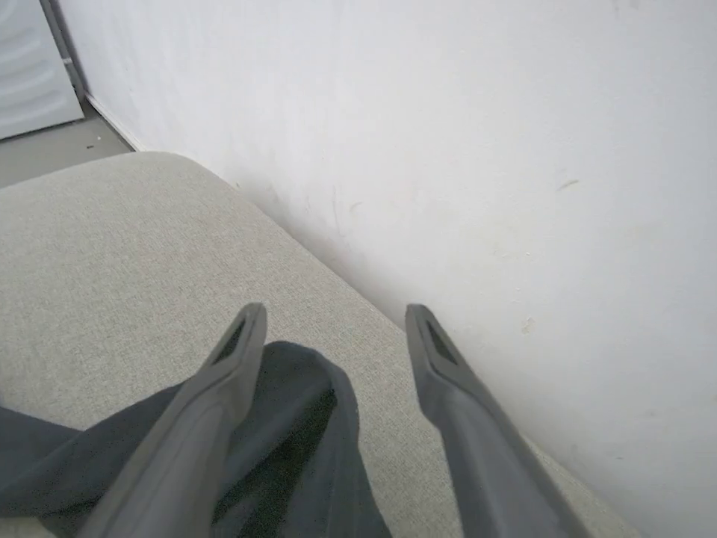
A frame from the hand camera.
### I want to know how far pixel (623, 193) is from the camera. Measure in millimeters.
219 mm

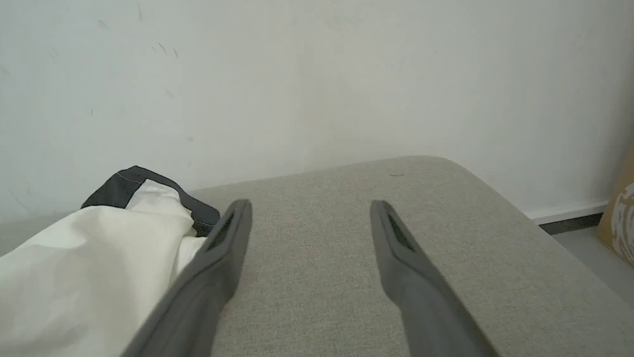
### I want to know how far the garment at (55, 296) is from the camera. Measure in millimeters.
184 mm

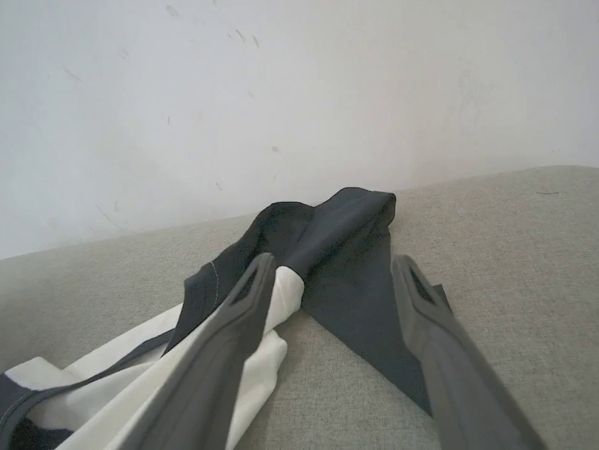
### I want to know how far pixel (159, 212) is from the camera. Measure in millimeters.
629 mm

